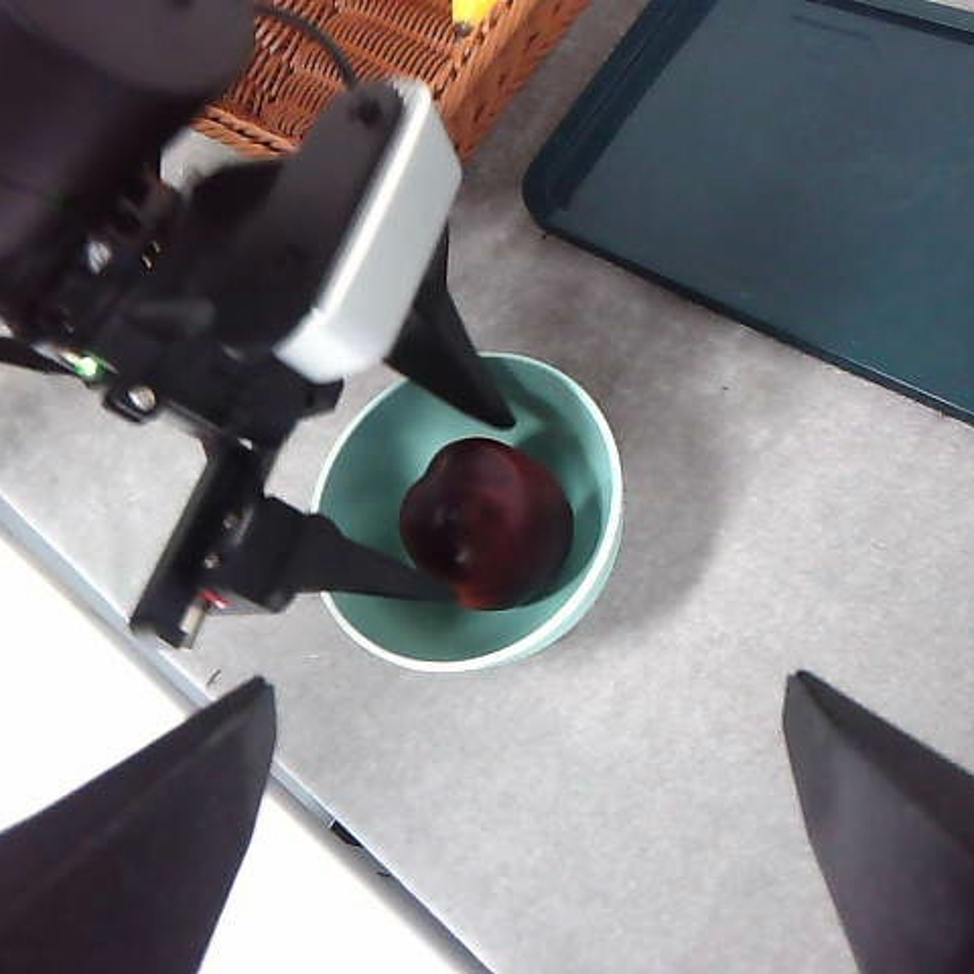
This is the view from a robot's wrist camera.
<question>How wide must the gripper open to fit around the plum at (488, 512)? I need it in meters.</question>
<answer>0.06 m.</answer>
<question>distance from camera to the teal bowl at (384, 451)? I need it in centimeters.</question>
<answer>35 cm.</answer>
